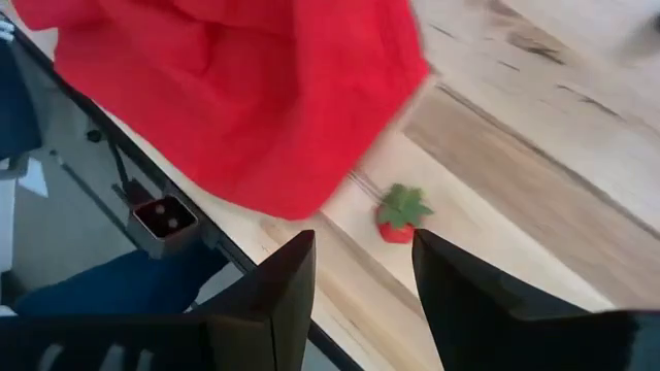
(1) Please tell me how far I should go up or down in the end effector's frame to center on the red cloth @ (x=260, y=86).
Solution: 1.5 inches up
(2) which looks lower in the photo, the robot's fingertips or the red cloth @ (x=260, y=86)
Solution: the robot's fingertips
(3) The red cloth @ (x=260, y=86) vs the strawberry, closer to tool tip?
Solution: the strawberry
